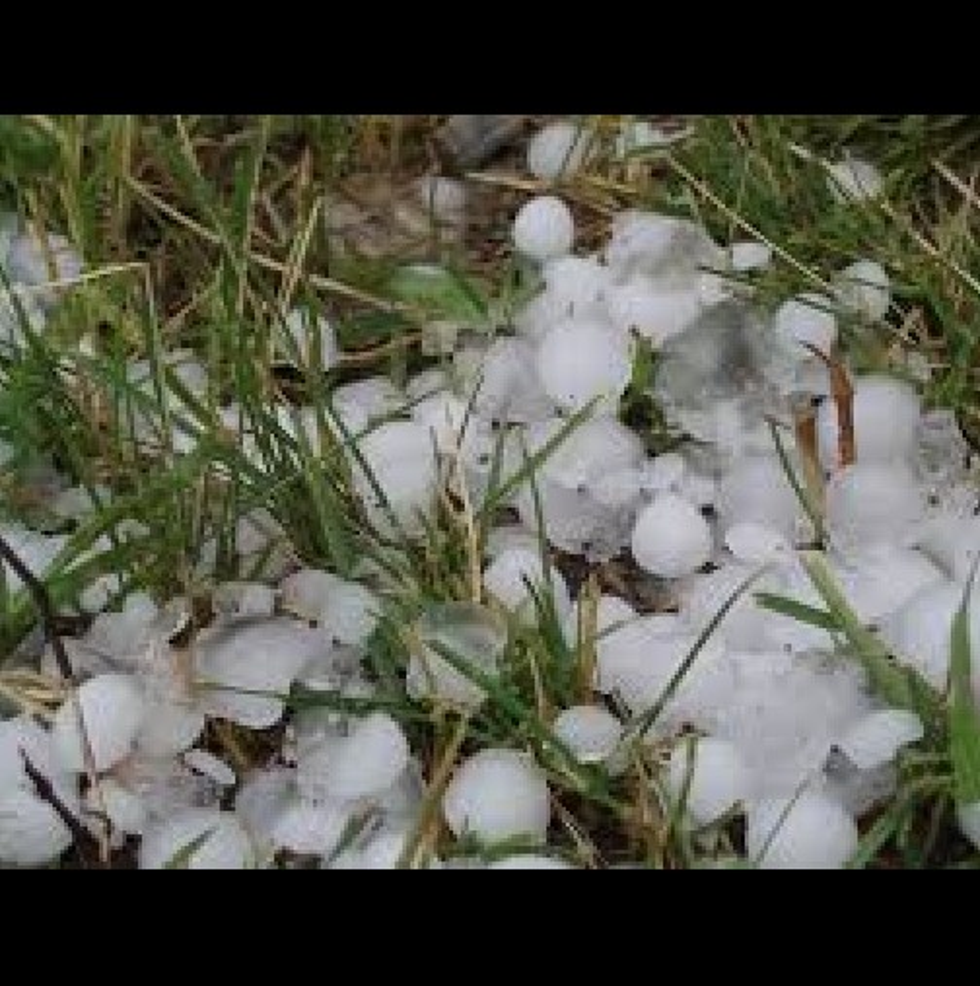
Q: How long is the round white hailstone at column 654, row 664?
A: Around 0.7 inches.
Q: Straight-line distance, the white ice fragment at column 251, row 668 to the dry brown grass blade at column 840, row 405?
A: Around 4.0 inches.
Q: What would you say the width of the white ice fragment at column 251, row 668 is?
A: Around 0.6 inches.
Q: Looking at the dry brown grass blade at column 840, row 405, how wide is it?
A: Around 0.1 inches.
